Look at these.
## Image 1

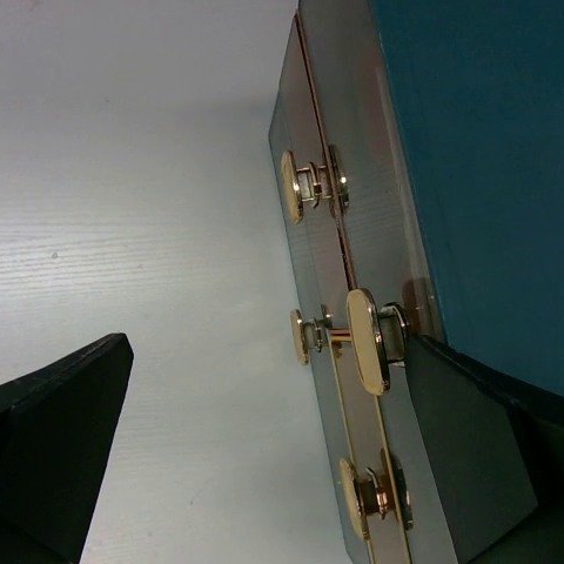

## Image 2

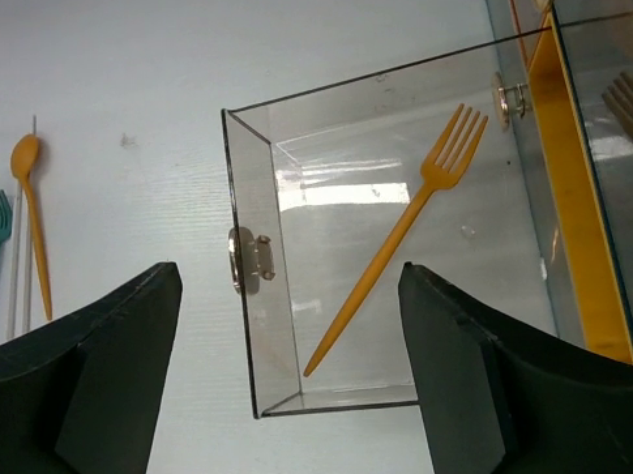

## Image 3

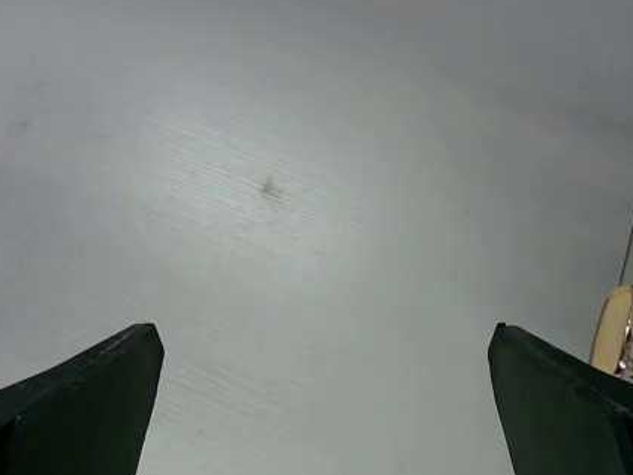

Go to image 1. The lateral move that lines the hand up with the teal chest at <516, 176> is 0.076m right.
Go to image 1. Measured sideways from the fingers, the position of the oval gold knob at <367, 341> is 0.036m right.
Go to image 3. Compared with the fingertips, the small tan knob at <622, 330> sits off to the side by 0.105m right.
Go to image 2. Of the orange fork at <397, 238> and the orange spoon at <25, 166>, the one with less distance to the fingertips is the orange fork.
